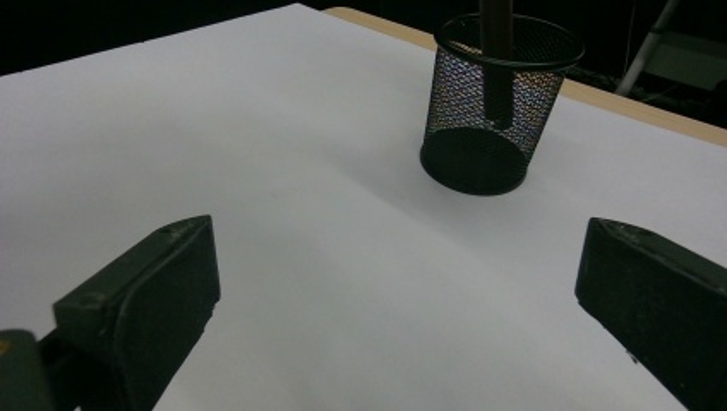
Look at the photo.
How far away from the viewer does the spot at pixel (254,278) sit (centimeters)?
21.0 centimeters

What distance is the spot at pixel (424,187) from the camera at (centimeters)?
27.1 centimeters

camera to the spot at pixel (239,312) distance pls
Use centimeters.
19.5 centimeters

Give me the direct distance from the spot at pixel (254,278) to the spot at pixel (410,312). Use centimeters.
8.9 centimeters

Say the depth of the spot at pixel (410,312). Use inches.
7.8 inches

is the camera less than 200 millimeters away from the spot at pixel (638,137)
no

